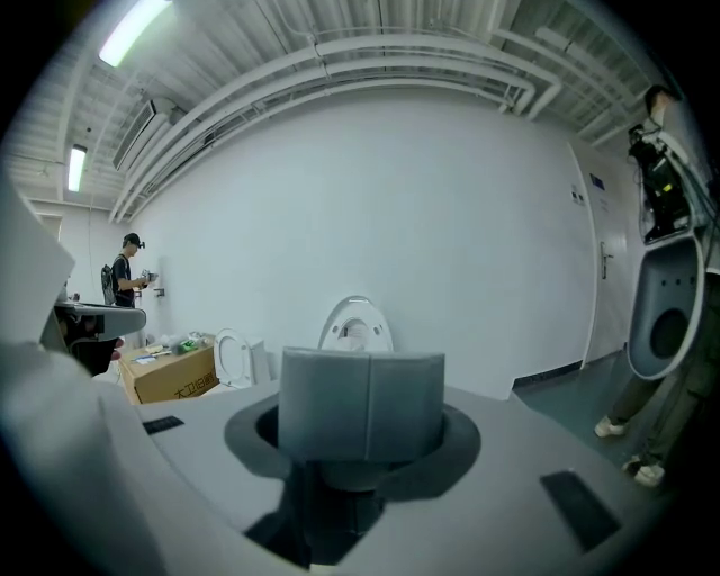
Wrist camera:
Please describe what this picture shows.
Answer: A wide fisheye view of a white-walled room with pipes along the ceiling, toilets near the wall, a cardboard box, a person on each side, and a grey gripper in the foreground.
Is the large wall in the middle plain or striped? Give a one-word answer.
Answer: Plain
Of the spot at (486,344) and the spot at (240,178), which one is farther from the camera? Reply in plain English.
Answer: The spot at (240,178) is the farther one.
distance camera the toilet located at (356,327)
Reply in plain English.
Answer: The depth is 0.952 m.
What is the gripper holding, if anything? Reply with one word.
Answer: Nothing
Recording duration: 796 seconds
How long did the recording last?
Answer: The recording lasted 796 seconds.
